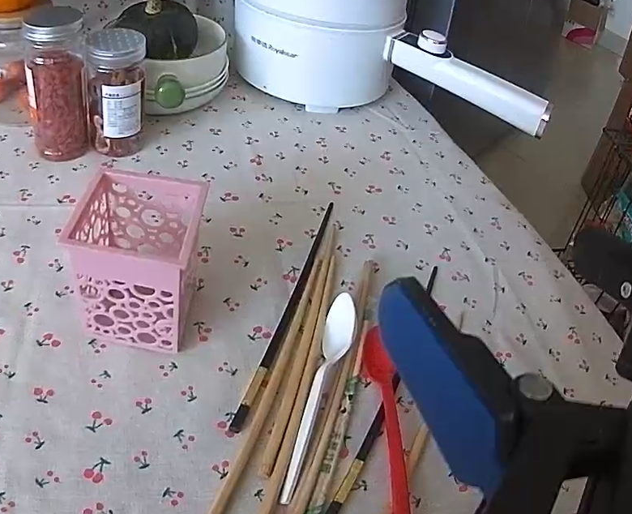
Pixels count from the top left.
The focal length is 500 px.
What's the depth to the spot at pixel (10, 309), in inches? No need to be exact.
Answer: It's 13 inches away.
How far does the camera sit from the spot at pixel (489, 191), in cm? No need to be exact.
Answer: It's 55 centimeters away.
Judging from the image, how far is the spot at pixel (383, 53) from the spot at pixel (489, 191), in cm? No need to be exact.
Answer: ~20 centimeters
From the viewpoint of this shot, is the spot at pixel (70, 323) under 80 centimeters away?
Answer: Yes
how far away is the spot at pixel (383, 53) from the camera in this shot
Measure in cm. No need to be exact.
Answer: 55 centimeters from the camera.
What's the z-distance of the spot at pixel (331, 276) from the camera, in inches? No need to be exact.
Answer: Somewhere near 16 inches.
